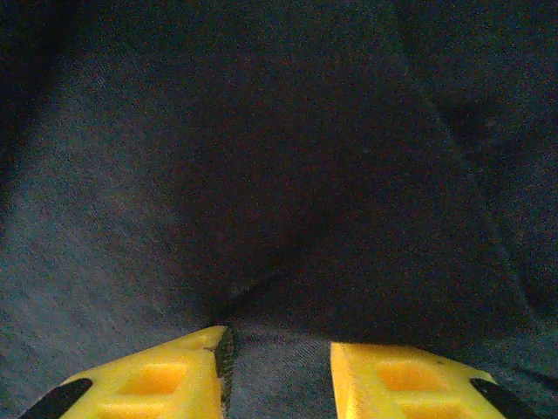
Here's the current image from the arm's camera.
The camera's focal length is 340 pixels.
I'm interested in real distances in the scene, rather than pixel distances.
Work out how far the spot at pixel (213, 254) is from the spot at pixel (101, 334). It's about 0.045 metres.
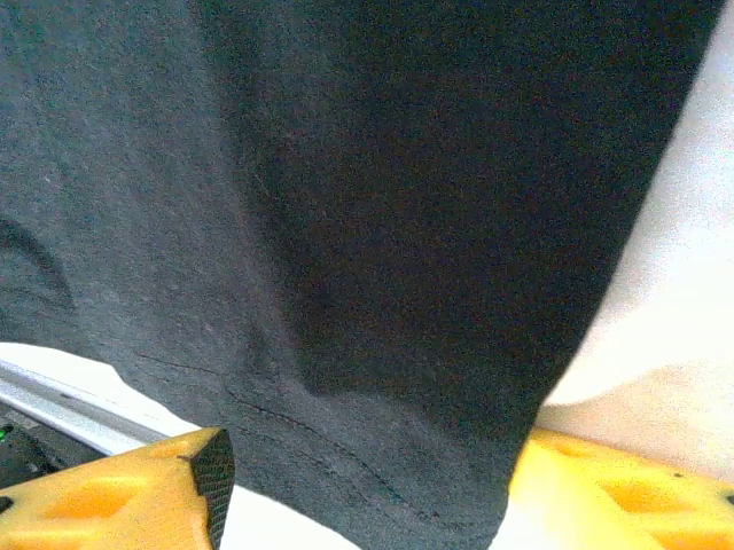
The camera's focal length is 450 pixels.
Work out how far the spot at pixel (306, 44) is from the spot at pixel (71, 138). It's about 0.080 metres.
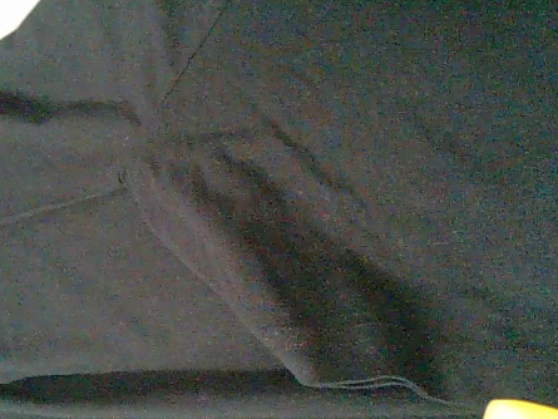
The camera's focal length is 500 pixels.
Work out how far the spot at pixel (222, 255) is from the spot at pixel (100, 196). It's about 0.099 metres.
